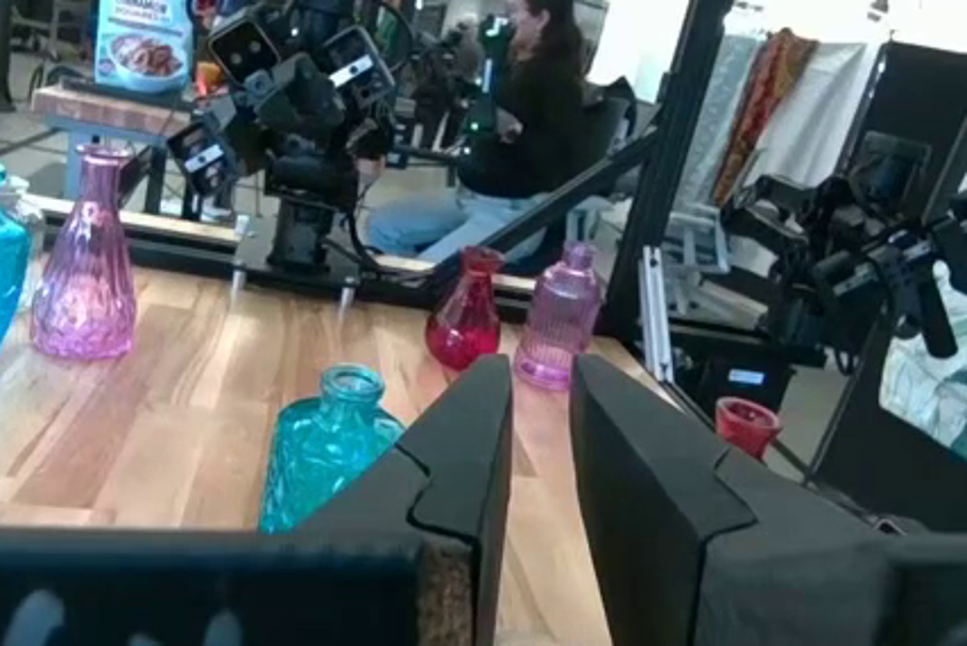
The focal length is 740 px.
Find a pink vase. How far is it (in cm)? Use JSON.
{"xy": [82, 313], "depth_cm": 50.9}
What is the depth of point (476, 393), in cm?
8.9
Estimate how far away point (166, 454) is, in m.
0.434
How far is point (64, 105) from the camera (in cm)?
161.4
